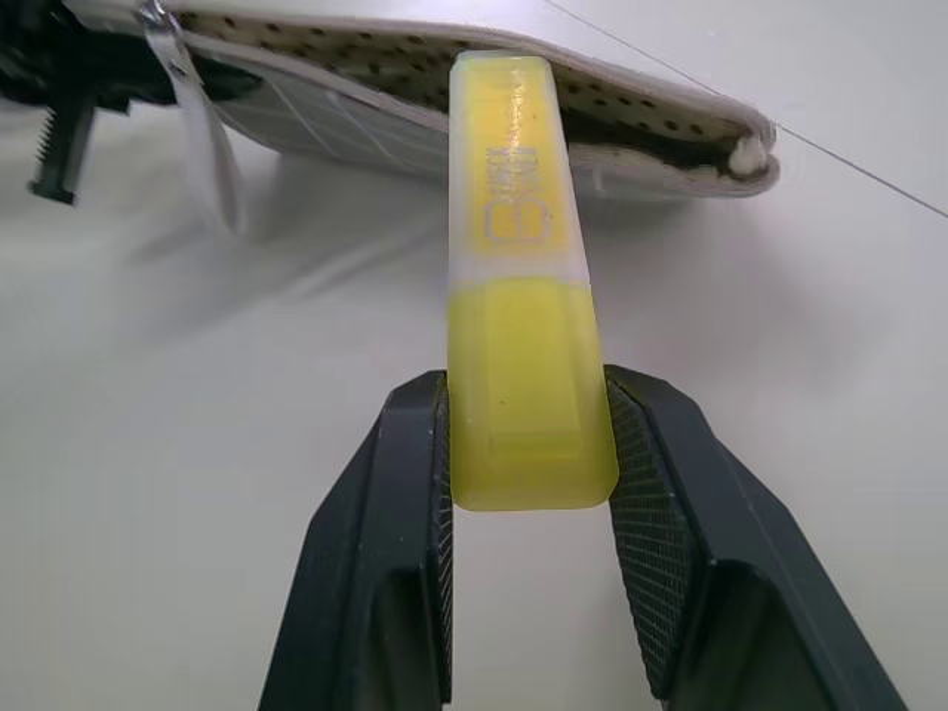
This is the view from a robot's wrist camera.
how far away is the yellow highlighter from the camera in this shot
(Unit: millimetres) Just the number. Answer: 98
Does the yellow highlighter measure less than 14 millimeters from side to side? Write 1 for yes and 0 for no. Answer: 0
